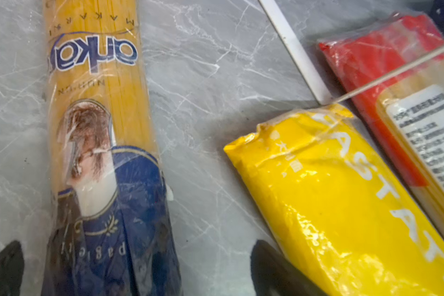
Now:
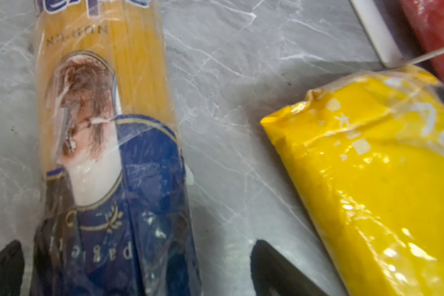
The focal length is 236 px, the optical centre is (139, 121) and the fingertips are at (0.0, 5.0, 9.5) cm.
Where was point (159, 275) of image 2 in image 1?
[146, 267]
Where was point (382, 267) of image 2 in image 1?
[319, 260]
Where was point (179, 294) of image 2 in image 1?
[161, 282]
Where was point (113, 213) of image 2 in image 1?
[110, 221]
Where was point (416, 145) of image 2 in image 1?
[336, 163]
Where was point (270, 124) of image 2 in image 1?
[231, 150]
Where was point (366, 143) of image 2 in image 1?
[299, 163]
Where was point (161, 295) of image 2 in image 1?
[148, 282]
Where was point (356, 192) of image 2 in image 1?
[295, 201]
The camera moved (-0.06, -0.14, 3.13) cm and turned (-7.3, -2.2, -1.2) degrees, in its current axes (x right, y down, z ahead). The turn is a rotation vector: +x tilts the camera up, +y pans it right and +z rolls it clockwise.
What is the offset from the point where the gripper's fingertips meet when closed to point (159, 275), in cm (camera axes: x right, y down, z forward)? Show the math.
Match in image 1: (146, 267)
Lens distortion: small
Corrected for the turn = (146, 267) rotated by (7.3, 2.2, 1.2) degrees = (152, 229)
Parallax in y = 229 - 275 = -46 px
Pixels from centre = 229 - 121 = 108 px
Depth = (focal length * move down - pixels from centre * move ahead) / parallax = (236 * (-0.14) - 108 * 3.13) / (-46) = (-33.04 - 338.04) / (-46) = -371.08 / (-46) = 8.1 cm
Right of the camera ≈ 0.7 cm
Down from the camera ≈ 4.9 cm
From the fingertips = (right, down, depth) - fingertips = (0.7, 4.9, 8.1) - (0.0, 5.0, 9.5) = (0.7, -0.1, -1.4) cm
Between the fingers? yes
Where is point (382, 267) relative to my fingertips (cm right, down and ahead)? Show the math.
Match in image 1: (319, 260)
Lens distortion: small
Corrected for the turn = (319, 260) rotated by (7.3, 2.2, 1.2) degrees = (319, 229)
Parallax in x = 319 - 382 = -63 px
Pixels from centre = 319 - 139 = 180 px
Depth = (focal length * move right - pixels from centre * move ahead) / parallax = (236 * (-0.06) - 180 * 3.13) / (-63) = (-14.16 - 563.4) / (-63) = -577.56 / (-63) = 9.2 cm
Right of the camera ≈ 9.5 cm
Down from the camera ≈ 5.3 cm
From the fingertips = (right, down, depth) - fingertips = (9.5, 5.3, 9.2) - (0.0, 5.0, 9.5) = (9.5, 0.3, -0.3) cm
Between the fingers? no
